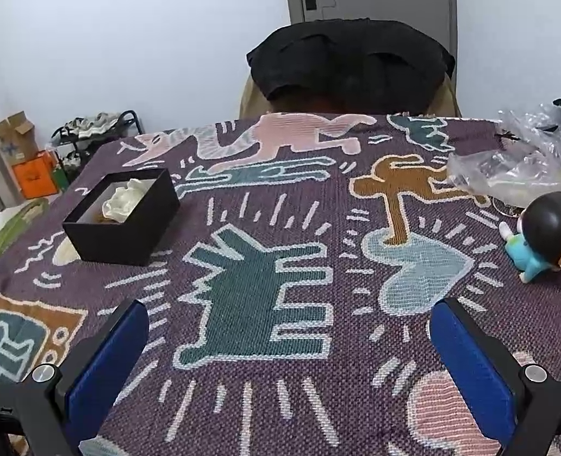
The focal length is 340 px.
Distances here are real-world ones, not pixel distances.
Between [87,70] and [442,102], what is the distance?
2.033 meters

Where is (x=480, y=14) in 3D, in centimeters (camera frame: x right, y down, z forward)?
(89.2, -93.6, 107.0)

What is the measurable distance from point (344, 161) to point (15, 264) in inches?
20.14

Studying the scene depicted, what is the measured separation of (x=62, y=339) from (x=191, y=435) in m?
0.176

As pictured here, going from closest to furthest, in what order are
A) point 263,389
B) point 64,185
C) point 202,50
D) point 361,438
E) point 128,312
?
point 128,312 → point 361,438 → point 263,389 → point 202,50 → point 64,185

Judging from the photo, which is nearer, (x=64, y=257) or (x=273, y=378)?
(x=273, y=378)

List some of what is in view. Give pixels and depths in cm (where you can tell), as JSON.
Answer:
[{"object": "clear plastic bag", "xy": [559, 169]}, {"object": "small black-haired figurine", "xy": [546, 233], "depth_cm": 20.9}]

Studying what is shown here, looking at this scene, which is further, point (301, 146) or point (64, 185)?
point (64, 185)

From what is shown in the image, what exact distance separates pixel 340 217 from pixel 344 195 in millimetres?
43

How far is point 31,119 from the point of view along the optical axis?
76.65 inches

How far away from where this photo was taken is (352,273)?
0.303 m

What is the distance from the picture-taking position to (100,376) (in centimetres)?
7.5

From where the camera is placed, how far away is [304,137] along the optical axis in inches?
21.28

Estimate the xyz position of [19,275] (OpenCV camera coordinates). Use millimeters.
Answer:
(-362, 72, 359)

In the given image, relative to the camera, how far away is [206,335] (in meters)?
0.271

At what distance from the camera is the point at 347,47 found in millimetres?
689

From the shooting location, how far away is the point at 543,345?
19.7 cm

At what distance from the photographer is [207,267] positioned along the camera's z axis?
337 mm
